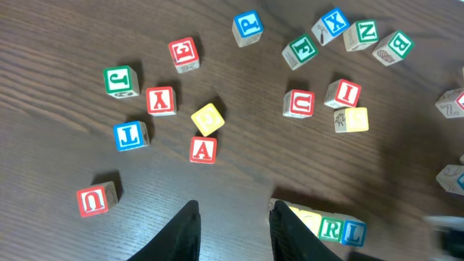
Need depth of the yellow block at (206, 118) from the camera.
0.283 m.
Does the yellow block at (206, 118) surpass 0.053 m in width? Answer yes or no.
No.
